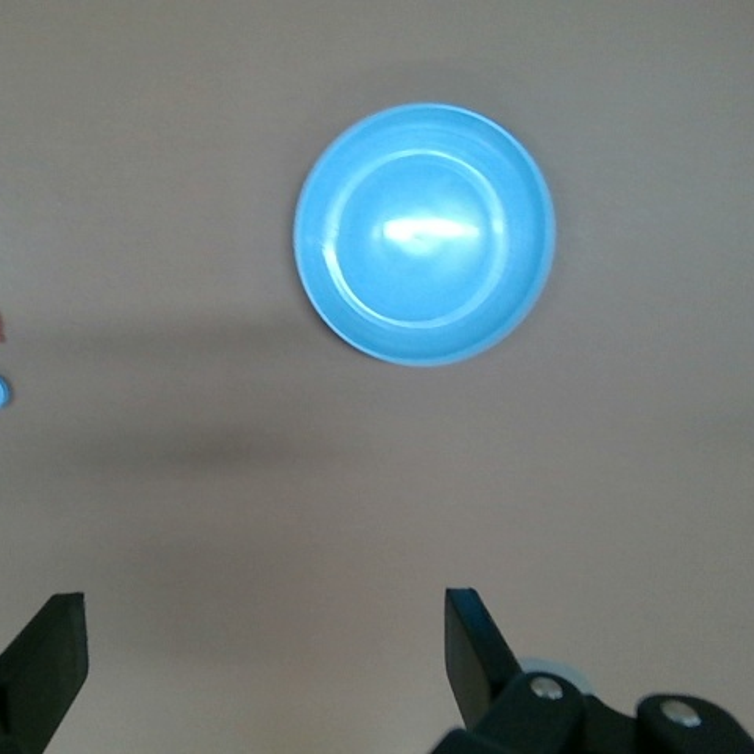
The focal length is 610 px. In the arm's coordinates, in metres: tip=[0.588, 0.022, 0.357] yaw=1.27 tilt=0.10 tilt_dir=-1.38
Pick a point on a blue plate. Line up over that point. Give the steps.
Blue plate: pixel (423, 233)
Going straight down, the gripper lands at: (325, 381)
Error right in the picture: about 0.079 m
Error up in the picture: about 0.121 m
Picture right, in the arm's axes = (cos(yaw), sin(yaw)) = (cos(1.27), sin(1.27)) = (0.296, 0.955)
Picture up, in the arm's axes = (-sin(yaw), cos(yaw)) = (-0.955, 0.296)
Move = error right * picture right + error up * picture up = 0.079 * (0.296, 0.955) + 0.121 * (-0.955, 0.296) = (-0.092, 0.111) m
Goal = tip + move = (0.588, 0.022) + (-0.092, 0.111) = (0.496, 0.133) m
Distance to move = sqrt((-0.092)^2 + 0.111^2) = 0.144 m
Lined up already (within 0.02 m)? 0.144 >= 0.02, so no
